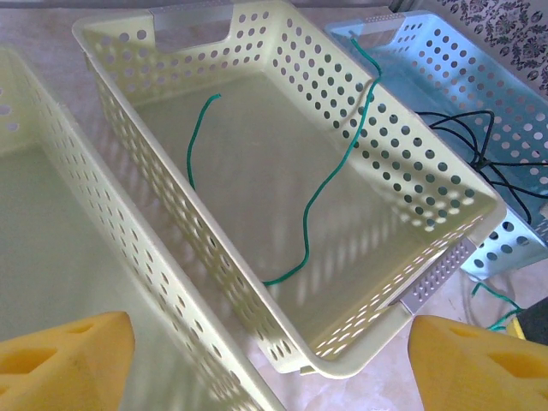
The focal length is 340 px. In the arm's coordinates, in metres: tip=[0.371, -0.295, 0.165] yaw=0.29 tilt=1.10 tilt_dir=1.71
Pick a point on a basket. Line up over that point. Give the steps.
Basket: at (282, 122)
Going straight down, the gripper lands at: (200, 394)
Offset right in the image ≈ 0.053 m
Offset up in the image ≈ 0.258 m
Image right, in the arm's axes = (cos(yaw), sin(yaw)) = (cos(0.29), sin(0.29)) = (0.958, 0.286)
Image up, in the arm's axes = (-sin(yaw), cos(yaw)) = (-0.286, 0.958)
Move = offset right × image right + offset up × image up = 0.053 × (0.958, 0.286) + 0.258 × (-0.286, 0.958) = (-0.023, 0.262) m
New position = tip + move = (0.371, -0.295) + (-0.023, 0.262) = (0.348, -0.033) m
Distance to move = √((-0.023)² + 0.262²) = 0.263 m
Lined up to begin with (within 0.02 m)? 0.263 ≥ 0.02, so no
